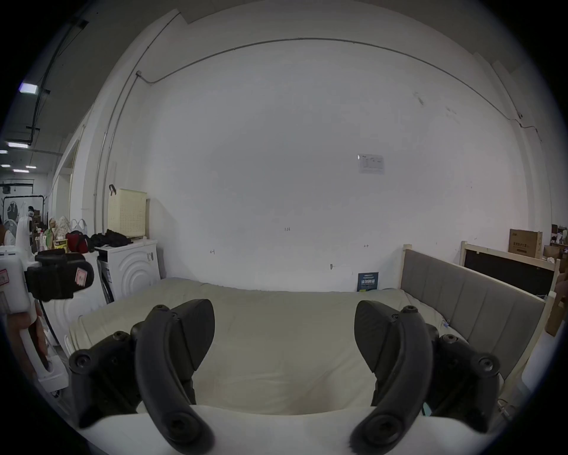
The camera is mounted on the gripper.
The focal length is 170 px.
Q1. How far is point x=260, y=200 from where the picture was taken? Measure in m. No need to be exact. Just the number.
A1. 1.3

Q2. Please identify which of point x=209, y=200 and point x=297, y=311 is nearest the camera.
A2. point x=297, y=311

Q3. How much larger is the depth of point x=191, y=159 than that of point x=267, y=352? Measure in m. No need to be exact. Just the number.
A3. 0.8

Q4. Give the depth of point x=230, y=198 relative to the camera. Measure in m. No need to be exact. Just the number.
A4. 1.3

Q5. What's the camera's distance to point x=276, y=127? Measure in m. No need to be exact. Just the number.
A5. 1.2

